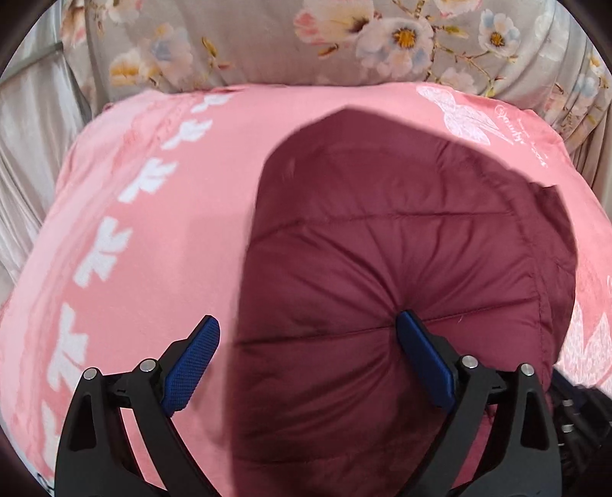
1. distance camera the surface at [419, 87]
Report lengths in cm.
I'd estimate 46.8cm.
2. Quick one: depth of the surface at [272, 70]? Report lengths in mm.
Somewhere near 470mm.
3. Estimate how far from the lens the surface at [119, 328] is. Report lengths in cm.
Looks like 16.9cm.
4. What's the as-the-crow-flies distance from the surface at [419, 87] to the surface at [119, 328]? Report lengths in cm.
Around 77.0cm.
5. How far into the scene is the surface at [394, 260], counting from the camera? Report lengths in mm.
It's 114mm away.
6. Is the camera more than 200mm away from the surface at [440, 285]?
Nope
